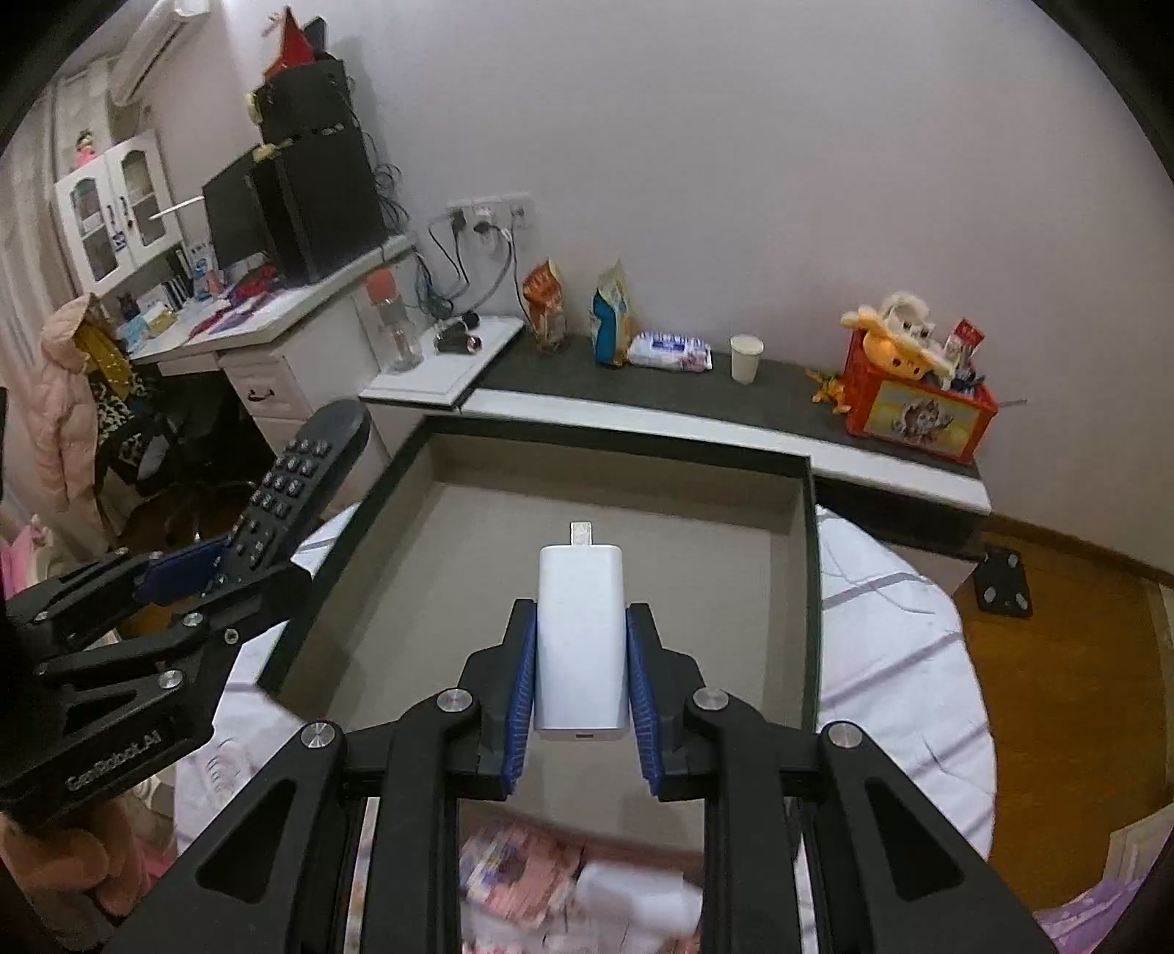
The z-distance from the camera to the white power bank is 4.3 in.
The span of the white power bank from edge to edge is 0.9 in.
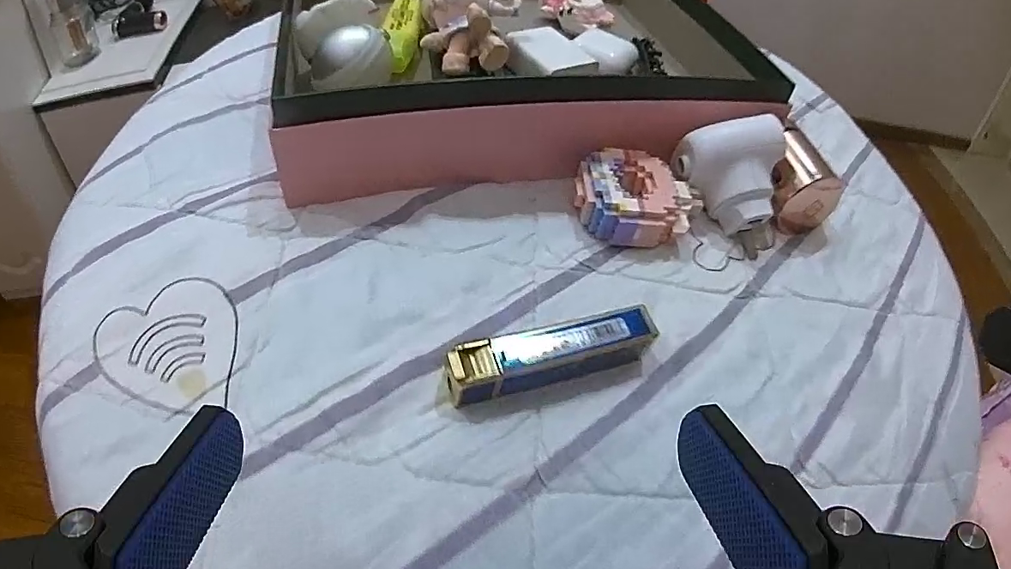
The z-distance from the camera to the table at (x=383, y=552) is 5.8 in.
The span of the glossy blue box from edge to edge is 0.8 in.
